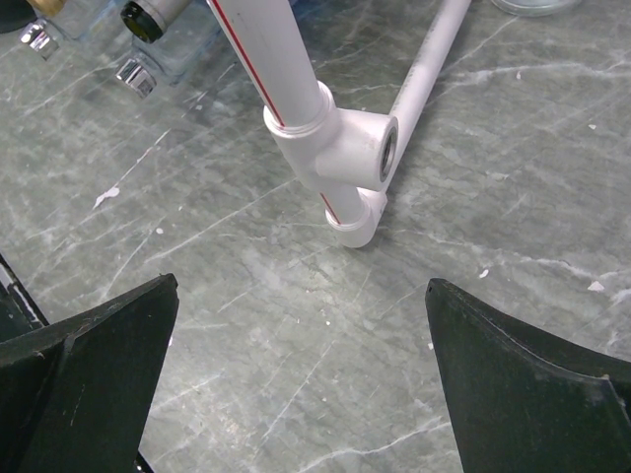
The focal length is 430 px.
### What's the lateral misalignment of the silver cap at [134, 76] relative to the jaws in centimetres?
15.7 left

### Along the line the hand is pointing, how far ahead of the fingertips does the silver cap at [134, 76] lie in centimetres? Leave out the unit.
27.1

